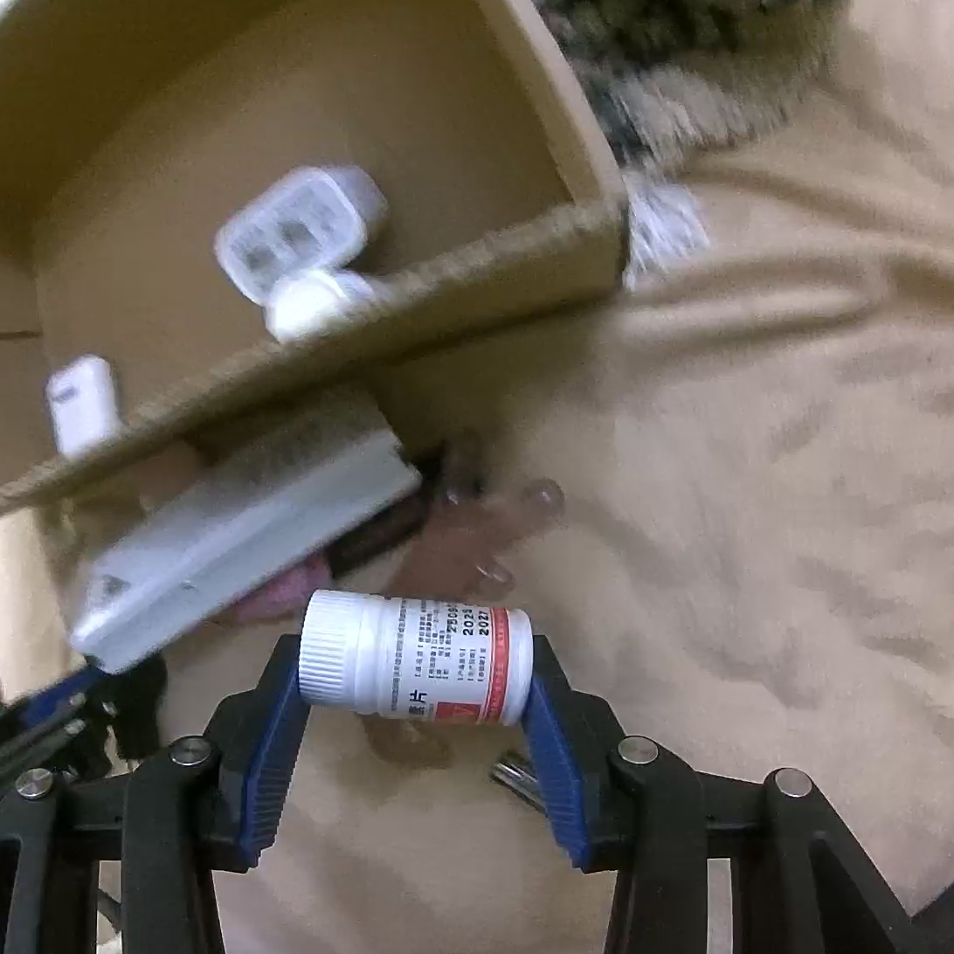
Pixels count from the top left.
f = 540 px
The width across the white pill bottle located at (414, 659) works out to 2.5 cm.
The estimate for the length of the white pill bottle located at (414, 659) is 4.7 cm.
